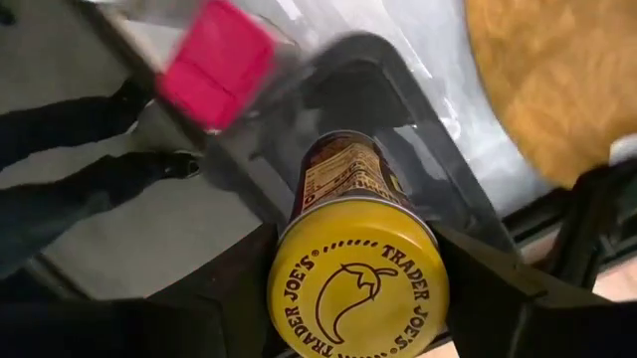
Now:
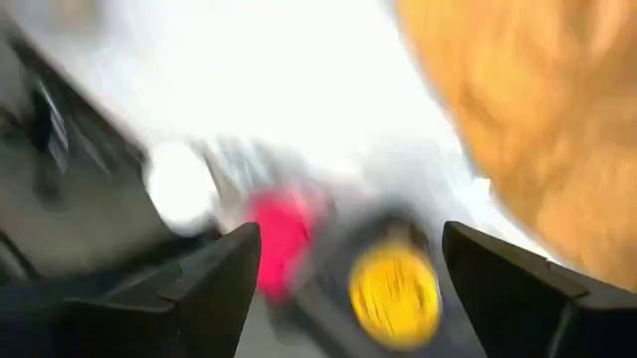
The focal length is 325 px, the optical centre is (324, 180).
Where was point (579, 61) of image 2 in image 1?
out of view
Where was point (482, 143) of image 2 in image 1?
out of view
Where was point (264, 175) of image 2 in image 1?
out of view
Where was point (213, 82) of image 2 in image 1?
out of view
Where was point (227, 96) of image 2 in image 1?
out of view
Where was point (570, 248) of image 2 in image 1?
[530, 134]
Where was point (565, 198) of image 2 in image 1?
[548, 77]
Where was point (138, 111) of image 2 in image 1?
out of view
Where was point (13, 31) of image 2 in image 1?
out of view
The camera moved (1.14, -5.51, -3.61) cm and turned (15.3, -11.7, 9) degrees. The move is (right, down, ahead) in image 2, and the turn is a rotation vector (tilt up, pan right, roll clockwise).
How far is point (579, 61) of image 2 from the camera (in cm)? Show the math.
Same point in image 1: out of view, so can't triangulate
Depth: about 23.1 cm
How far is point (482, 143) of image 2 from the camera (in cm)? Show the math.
Same point in image 1: out of view, so can't triangulate
Depth: about 26.0 cm
